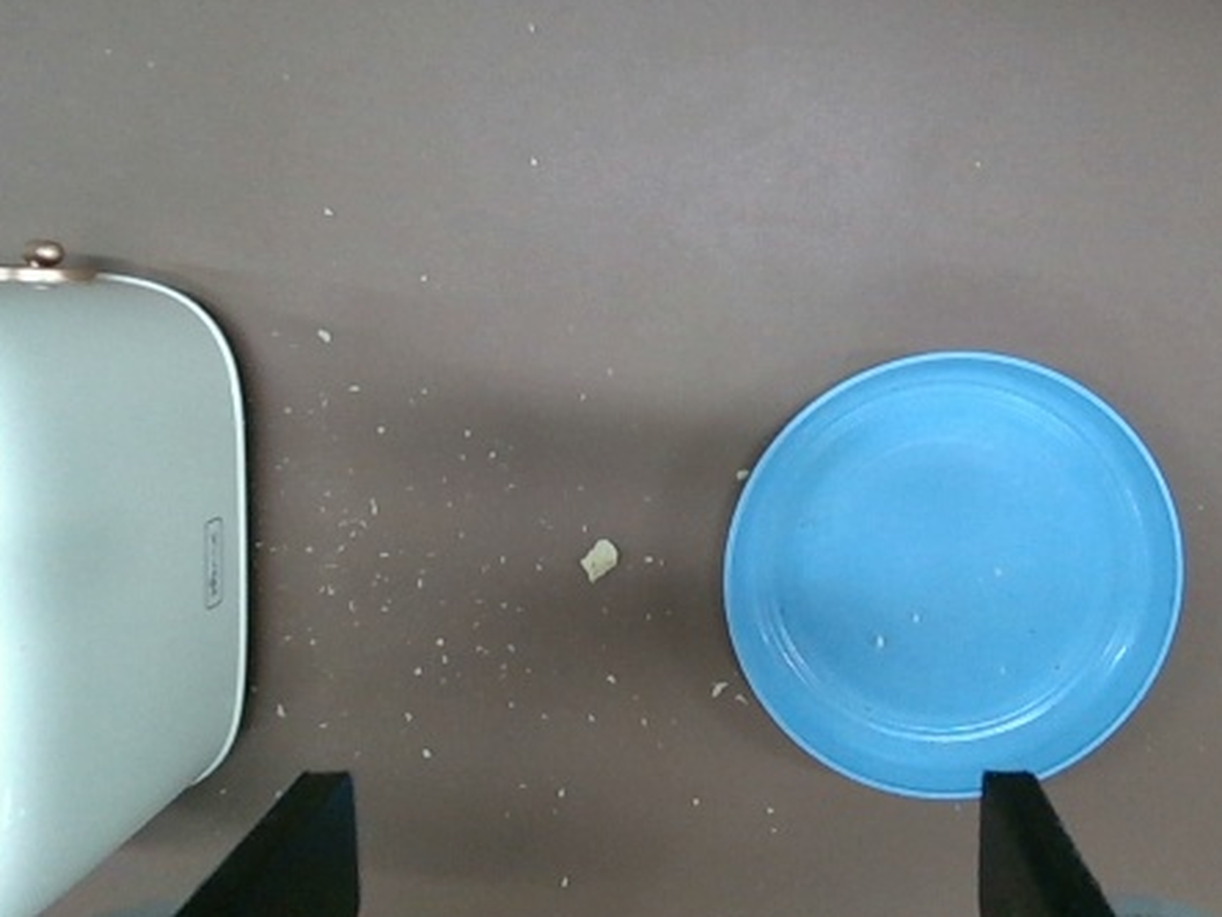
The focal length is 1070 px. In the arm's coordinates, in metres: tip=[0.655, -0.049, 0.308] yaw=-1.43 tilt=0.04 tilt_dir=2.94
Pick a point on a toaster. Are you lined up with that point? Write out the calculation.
Toaster: at (42, 598)
Where the gripper would land: (726, 439)
Error right in the picture ≈ -0.213 m
Error up in the picture ≈ -0.020 m
Picture right, in the arm's axes = (cos(yaw), sin(yaw)) = (cos(-1.43), sin(-1.43)) = (0.140, -0.990)
Picture up, in the arm's axes = (-sin(yaw), cos(yaw)) = (0.990, 0.140)
Move = error right · picture right + error up · picture up = -0.213 · (0.140, -0.990) + (-0.020) · (0.990, 0.140) = (-0.050, 0.208) m
Target = tip + move = (0.655, -0.049) + (-0.050, 0.208) = (0.605, 0.159) m
Length of the move = √((-0.050)² + 0.208²) = 0.214 m
Lined up (within 0.02 m)? 0.214 ≥ 0.02, so no
